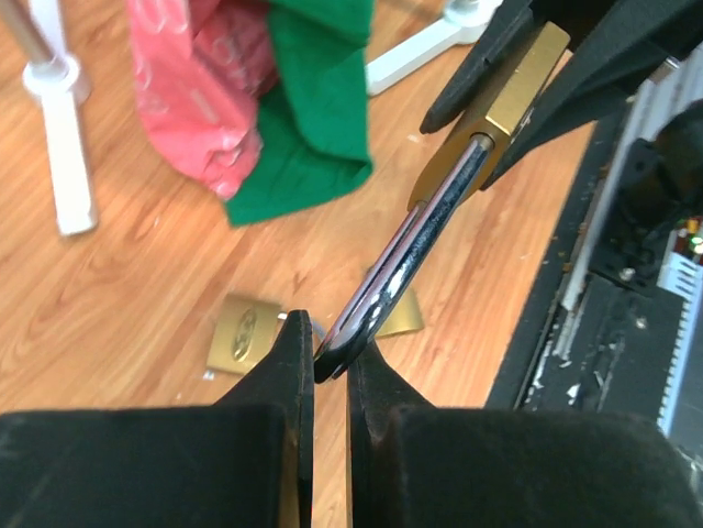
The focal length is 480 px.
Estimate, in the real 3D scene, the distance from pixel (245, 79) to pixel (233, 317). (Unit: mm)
226
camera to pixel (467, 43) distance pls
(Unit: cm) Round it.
60
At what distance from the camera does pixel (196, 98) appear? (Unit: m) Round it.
0.35
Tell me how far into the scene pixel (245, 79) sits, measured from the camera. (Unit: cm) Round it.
45
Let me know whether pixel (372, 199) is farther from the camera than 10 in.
Yes
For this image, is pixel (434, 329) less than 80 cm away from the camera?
Yes
